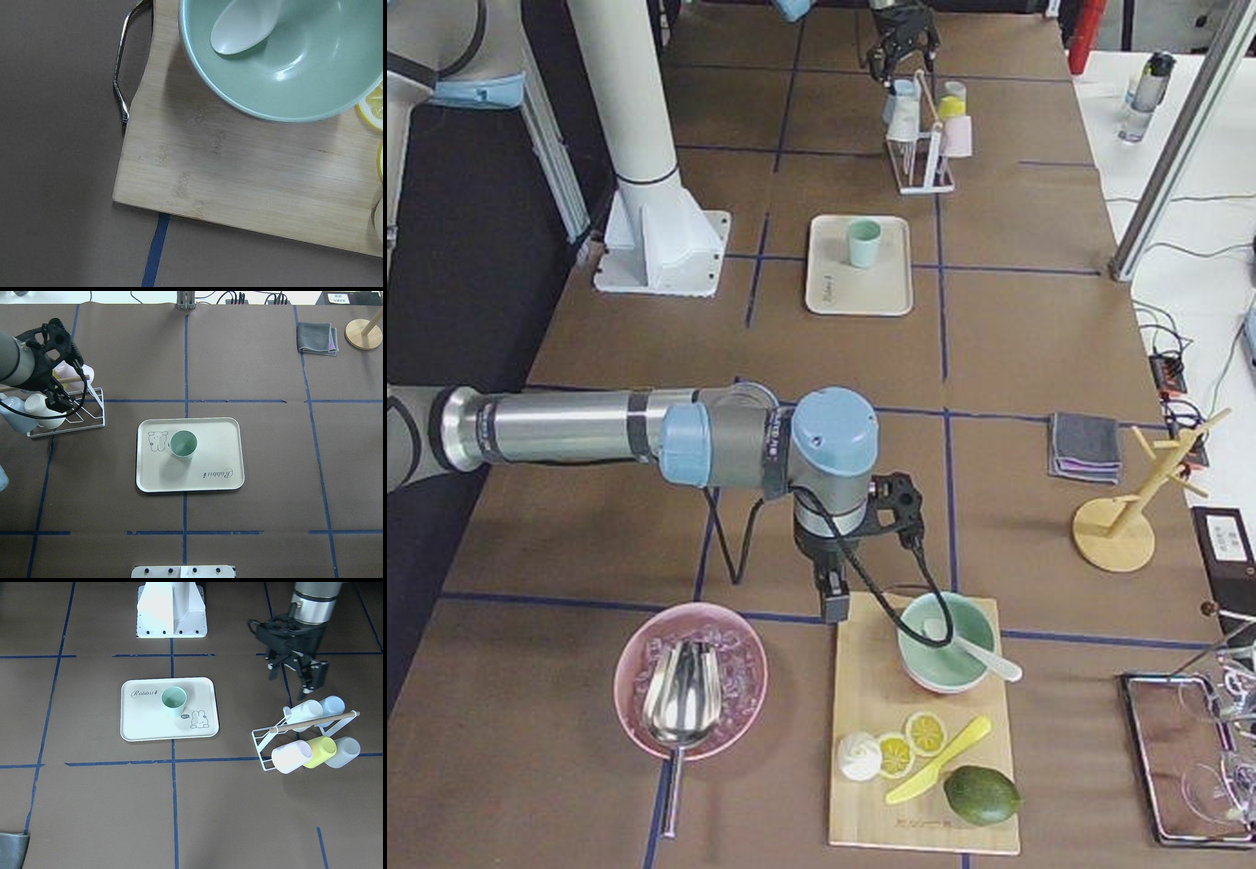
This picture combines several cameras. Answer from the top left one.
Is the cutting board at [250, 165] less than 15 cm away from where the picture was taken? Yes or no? No
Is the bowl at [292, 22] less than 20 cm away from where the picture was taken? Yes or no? No
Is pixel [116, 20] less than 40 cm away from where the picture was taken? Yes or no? Yes
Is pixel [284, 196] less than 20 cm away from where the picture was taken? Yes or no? No
